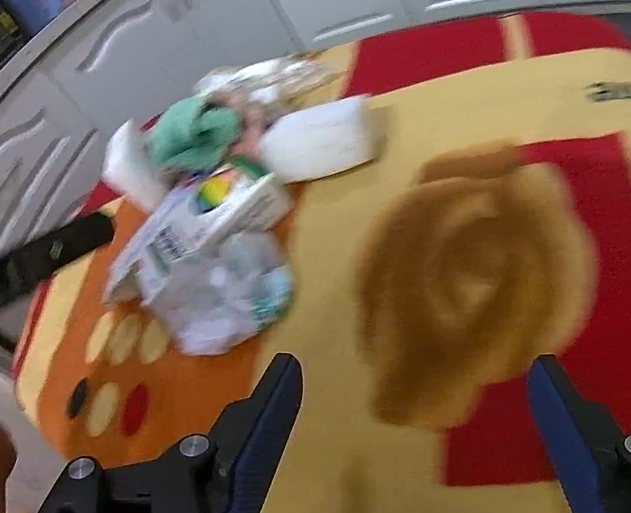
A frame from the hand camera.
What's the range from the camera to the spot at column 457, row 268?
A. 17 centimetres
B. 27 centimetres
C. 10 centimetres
A

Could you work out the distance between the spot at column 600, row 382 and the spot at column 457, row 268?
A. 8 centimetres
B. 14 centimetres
A

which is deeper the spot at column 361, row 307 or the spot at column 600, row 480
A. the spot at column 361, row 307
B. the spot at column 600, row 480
A

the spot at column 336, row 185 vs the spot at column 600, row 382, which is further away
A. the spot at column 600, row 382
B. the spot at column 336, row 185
B

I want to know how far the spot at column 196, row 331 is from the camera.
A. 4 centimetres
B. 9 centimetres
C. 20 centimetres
C

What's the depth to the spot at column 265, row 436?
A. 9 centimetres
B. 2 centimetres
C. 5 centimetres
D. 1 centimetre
A

